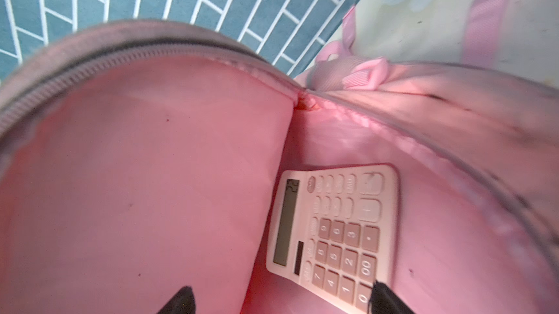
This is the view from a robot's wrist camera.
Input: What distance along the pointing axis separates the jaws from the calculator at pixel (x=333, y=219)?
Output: 99 millimetres along the approach axis.
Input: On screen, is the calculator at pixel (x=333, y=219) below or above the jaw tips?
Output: The calculator at pixel (x=333, y=219) appears above the jaw tips in the image.
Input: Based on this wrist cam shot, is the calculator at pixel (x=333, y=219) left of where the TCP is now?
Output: no
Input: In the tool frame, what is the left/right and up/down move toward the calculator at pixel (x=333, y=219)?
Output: The gripper should go 51 millimetres right and 42 millimetres down.
